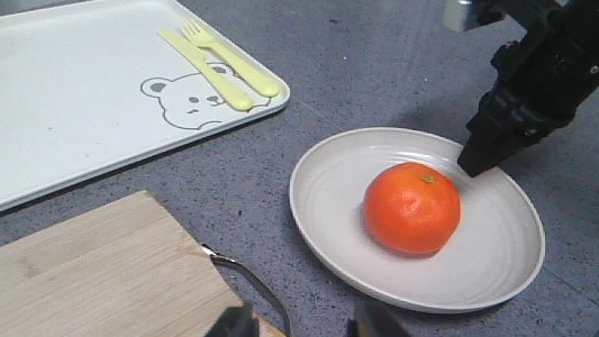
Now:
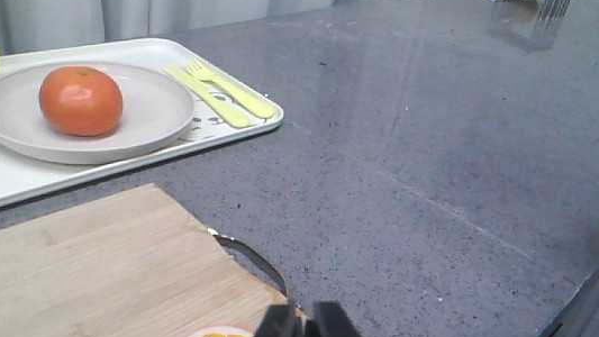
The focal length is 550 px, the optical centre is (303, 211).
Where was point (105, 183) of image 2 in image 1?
[92, 185]
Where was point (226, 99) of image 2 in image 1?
[226, 71]
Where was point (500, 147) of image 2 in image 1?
hidden
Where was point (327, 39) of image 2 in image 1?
out of view
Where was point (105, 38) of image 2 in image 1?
out of view
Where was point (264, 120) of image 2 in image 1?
[268, 100]
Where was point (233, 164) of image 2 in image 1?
[233, 158]
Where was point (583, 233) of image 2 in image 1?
out of view
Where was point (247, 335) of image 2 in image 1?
out of view
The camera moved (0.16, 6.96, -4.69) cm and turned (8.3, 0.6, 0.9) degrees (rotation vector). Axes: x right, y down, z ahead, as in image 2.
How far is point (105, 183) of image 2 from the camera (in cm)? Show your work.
Match in image 1: (92, 185)
Lens distortion: small
Without the rotation = (92, 185) rotated by (-8.3, -0.6, -0.9) degrees = (85, 268)
Shift in y = 268 - 183 = 85 px
Pixels from centre = 268 - 211 = 57 px
Depth = (focal length * move down - pixels from centre * move ahead) / shift = (550 * 6.96 - 57 * (-4.69)) / 85 = (3828 - (-267.33)) / 85 = 4095.33 / 85 = 48.2 cm
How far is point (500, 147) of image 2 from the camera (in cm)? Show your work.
Match in image 1: hidden, so can't triangulate
Depth ≈ 63.7 cm
